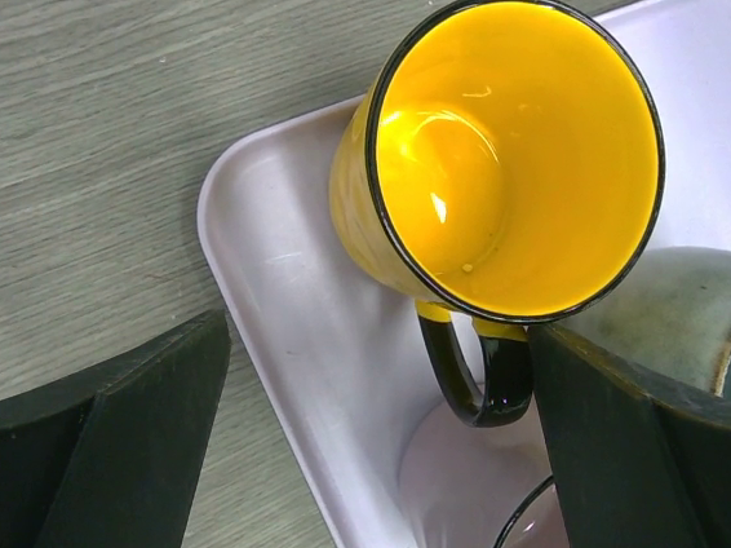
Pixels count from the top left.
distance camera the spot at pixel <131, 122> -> 7.4 inches
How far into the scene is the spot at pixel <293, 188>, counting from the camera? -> 8.0 inches
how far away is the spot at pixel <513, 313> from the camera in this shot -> 5.3 inches
